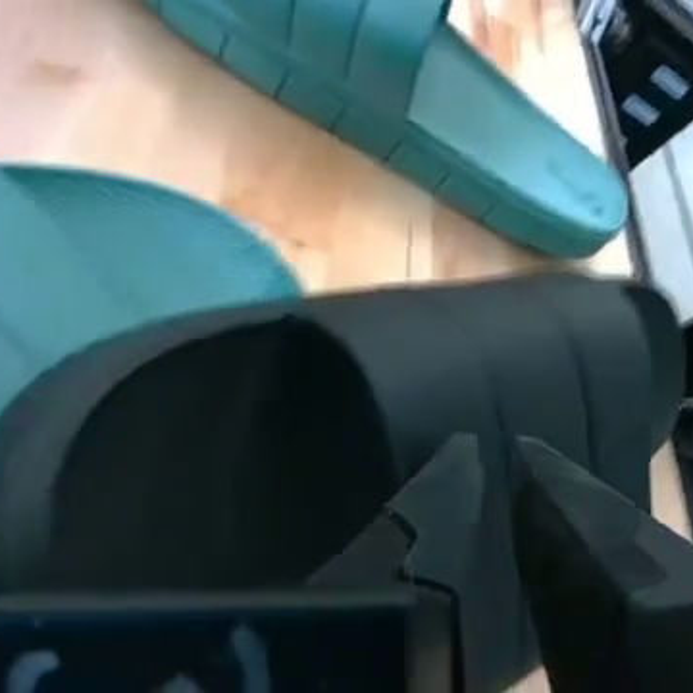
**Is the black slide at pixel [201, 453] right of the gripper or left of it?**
left

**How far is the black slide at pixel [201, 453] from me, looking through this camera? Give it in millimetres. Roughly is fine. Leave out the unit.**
111

